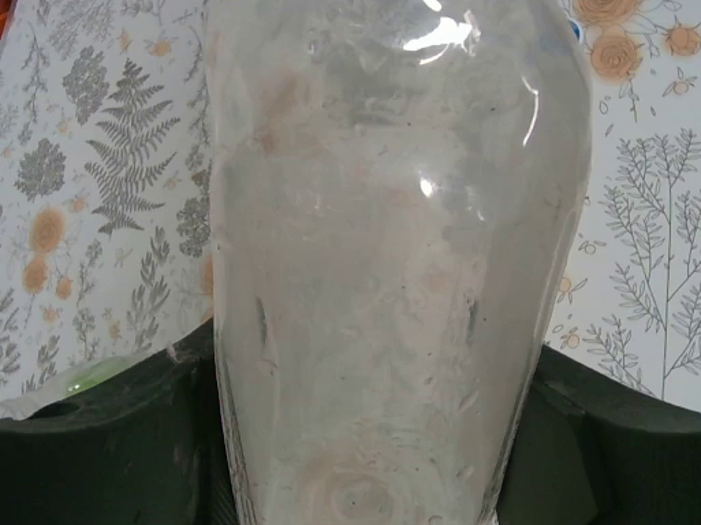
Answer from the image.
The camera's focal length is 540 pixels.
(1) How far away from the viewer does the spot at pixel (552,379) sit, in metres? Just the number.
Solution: 0.091
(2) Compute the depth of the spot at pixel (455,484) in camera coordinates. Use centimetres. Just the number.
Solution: 9.4
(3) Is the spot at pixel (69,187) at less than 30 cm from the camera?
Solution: nope
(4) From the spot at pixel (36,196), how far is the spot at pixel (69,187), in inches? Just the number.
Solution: 1.6
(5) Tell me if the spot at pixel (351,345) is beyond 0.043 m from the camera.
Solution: yep
